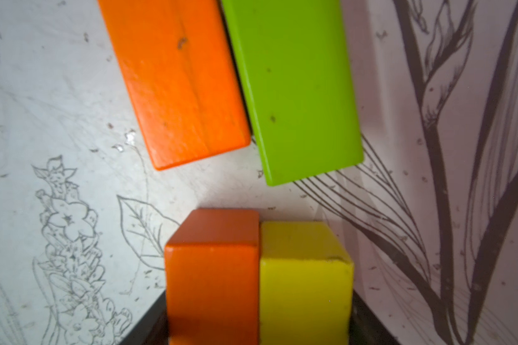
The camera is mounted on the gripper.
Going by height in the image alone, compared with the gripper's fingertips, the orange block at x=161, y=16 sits higher.
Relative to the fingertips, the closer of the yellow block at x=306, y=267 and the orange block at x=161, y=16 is the yellow block.
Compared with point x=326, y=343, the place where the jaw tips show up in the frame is higher.
